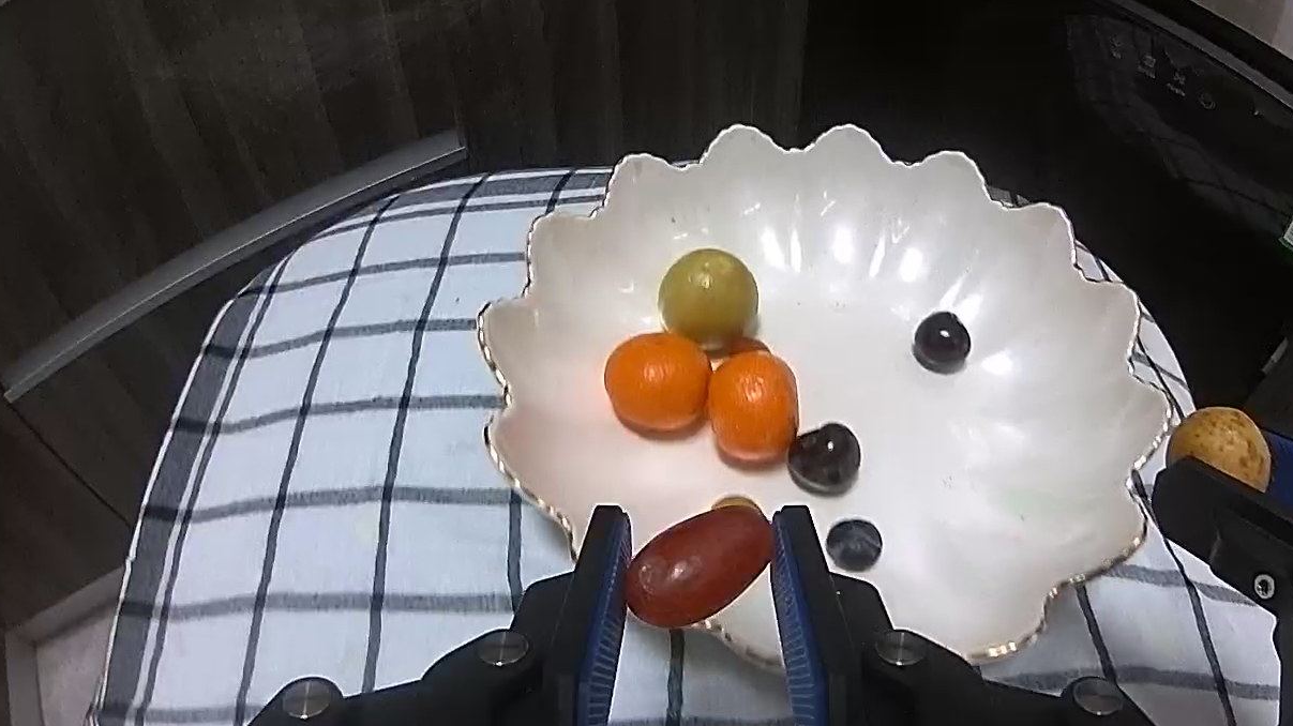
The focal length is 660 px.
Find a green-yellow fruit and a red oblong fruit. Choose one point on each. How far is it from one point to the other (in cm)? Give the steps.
Green-yellow fruit: at (709, 300), depth ≈ 29.8 cm
Red oblong fruit: at (686, 575), depth ≈ 10.9 cm
Offset across the image ≈ 6.5 cm
Depth offset = 29.8 - 10.9 = 18.9 cm
Straight-line distance = √(offset across the image² + depth offset²) = √(6.5² + 18.9²) = 20.0 cm
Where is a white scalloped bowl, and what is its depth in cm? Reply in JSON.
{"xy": [995, 469], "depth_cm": 27.3}
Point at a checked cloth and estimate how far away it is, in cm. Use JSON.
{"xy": [329, 517], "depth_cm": 26.3}
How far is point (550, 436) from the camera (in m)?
0.252
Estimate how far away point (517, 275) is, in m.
0.369
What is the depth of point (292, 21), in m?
0.417
